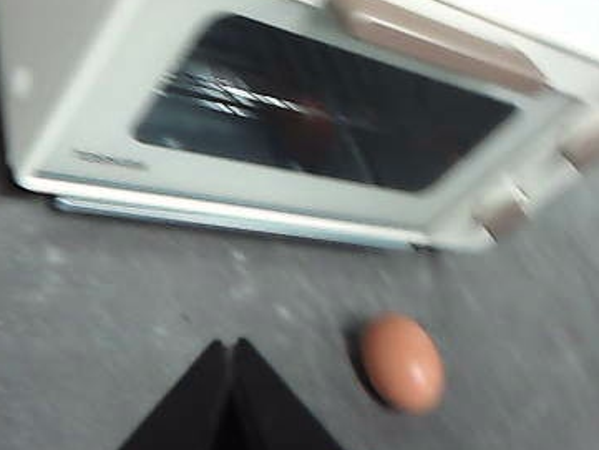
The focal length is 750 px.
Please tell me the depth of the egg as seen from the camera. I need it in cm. ~44.6 centimetres.
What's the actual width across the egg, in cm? ~4.7 centimetres.
